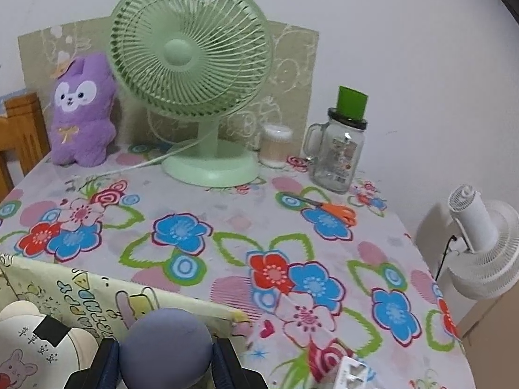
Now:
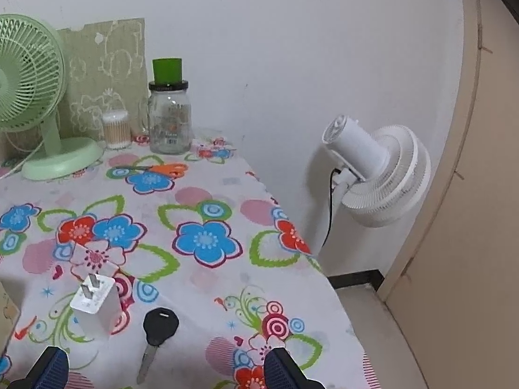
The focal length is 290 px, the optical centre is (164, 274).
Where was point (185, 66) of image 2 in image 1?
hidden
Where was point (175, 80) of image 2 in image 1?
[357, 116]
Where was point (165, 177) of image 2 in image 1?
[340, 222]
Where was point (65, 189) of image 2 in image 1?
[234, 207]
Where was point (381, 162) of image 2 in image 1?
[491, 240]
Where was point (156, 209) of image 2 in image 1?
[346, 264]
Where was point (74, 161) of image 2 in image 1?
[236, 172]
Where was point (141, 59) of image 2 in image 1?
[309, 75]
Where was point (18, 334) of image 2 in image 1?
out of view
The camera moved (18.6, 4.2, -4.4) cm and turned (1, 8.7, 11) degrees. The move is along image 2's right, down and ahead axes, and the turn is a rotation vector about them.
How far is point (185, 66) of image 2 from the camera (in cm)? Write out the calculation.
Same point in image 1: hidden, so can't triangulate
Depth by eye ≈ 51.1 cm
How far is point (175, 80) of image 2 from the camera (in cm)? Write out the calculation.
Same point in image 1: (357, 116)
Lens distortion: too large to triangulate
Depth by eye ≈ 42.3 cm
